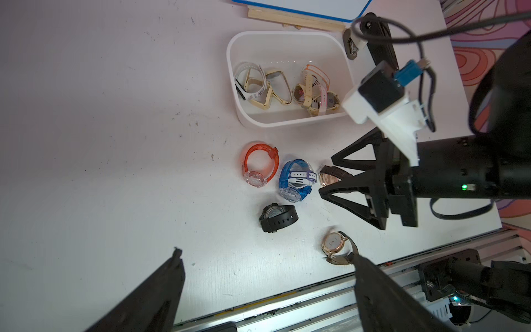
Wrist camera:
Q1. how much distance between gripper fingers and the blue watch located at 294,180
(in millimeters) Answer in JSON.
A1. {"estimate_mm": 245}

Q2. Give the two-axis move, ignoring depth, that centers the gripper on the storage box located at 272,124. (in millimeters) Answer in JSON. Use signs: + is right and up.
A2. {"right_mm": 11, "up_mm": 2}

Q3. How far forward of the tool tip is the storage box located at 272,124, along the tool axis in millimeters? Answer in JSON.
A3. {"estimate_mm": 244}

